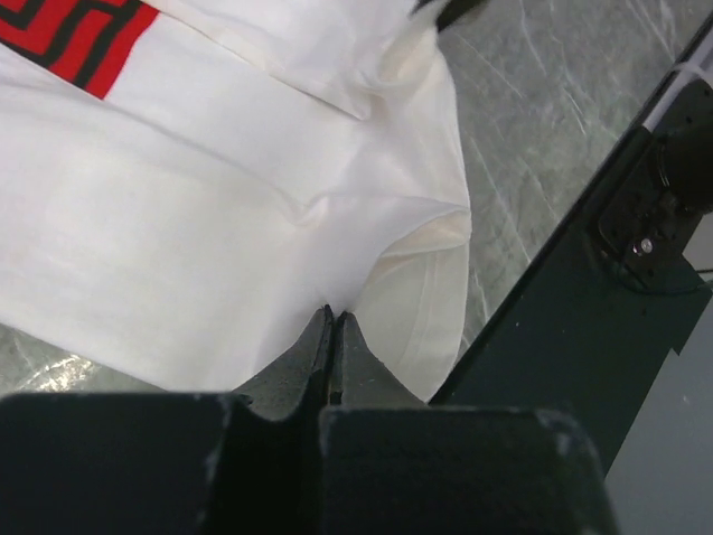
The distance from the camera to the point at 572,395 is 27.9 cm.
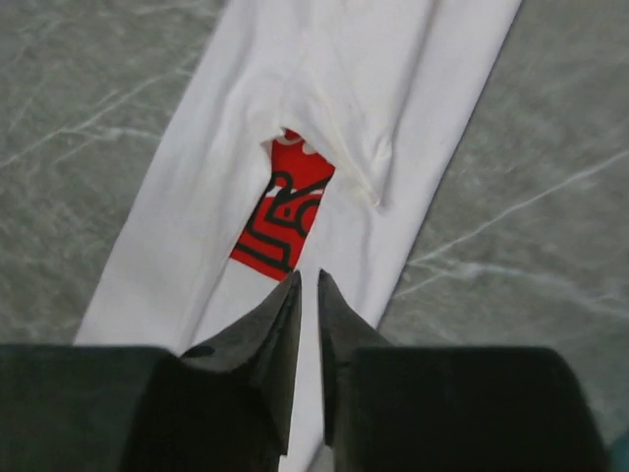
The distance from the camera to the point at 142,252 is 39.1 cm.
